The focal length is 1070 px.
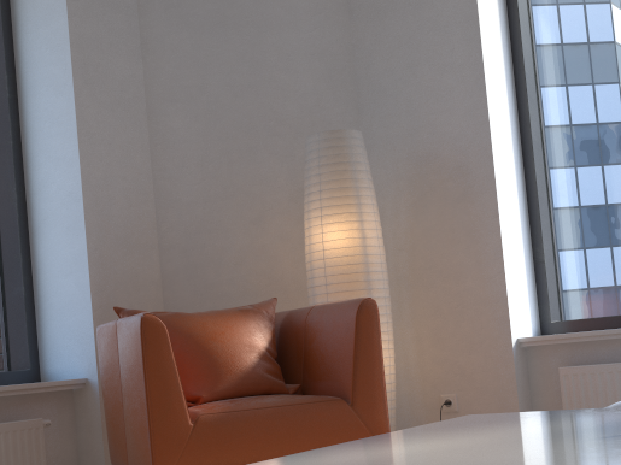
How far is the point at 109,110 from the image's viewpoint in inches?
185

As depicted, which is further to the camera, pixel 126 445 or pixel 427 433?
pixel 126 445

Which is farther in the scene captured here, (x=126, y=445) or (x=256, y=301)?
(x=256, y=301)

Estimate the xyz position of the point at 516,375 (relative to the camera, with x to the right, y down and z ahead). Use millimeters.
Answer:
(892, 619, 4612)

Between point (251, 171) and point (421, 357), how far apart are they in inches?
45.5

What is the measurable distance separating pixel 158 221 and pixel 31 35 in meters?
0.97

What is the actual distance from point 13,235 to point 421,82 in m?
1.94

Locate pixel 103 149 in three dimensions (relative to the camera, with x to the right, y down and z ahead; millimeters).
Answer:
(-893, -353, 4620)

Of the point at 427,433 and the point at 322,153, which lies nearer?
the point at 427,433

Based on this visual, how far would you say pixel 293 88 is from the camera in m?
5.05

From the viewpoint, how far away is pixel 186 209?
4876 millimetres

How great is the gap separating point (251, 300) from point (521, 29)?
5.82 ft

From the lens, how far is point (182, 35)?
498 centimetres

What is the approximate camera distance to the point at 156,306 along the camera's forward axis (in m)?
4.75

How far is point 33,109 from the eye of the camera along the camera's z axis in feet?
15.3

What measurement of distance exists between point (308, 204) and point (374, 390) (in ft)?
3.68

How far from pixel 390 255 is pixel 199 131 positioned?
105cm

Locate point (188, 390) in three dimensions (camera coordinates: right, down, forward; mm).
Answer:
(-431, 562, 3752)

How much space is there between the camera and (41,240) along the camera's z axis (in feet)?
15.1

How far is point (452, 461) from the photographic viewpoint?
142 centimetres

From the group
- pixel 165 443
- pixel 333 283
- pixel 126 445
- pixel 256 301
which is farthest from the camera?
pixel 256 301

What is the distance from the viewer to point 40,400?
4.30 meters

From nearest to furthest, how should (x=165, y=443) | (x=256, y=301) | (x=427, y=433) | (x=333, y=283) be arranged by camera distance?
1. (x=427, y=433)
2. (x=165, y=443)
3. (x=333, y=283)
4. (x=256, y=301)
